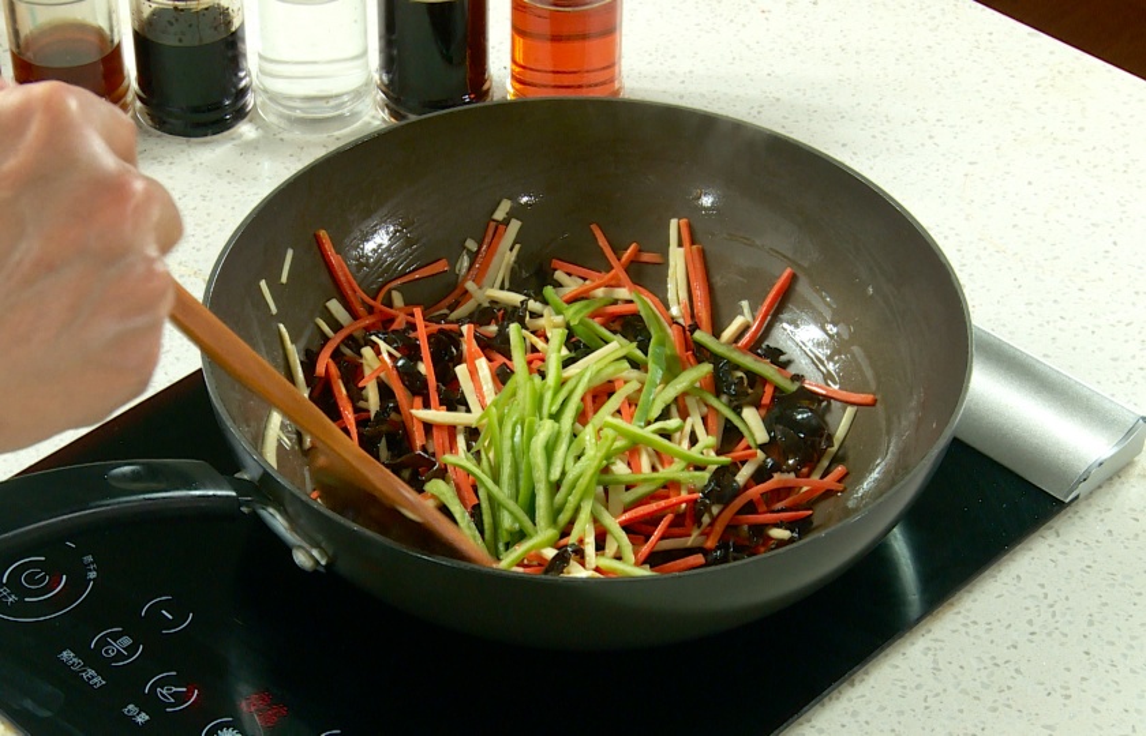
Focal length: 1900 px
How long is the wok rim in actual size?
29.1cm.

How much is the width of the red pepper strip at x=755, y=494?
0.4cm.

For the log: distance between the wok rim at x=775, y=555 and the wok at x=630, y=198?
31.2cm.

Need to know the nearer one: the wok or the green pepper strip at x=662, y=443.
The green pepper strip.

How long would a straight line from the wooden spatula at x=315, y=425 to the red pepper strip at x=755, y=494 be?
21.6cm.

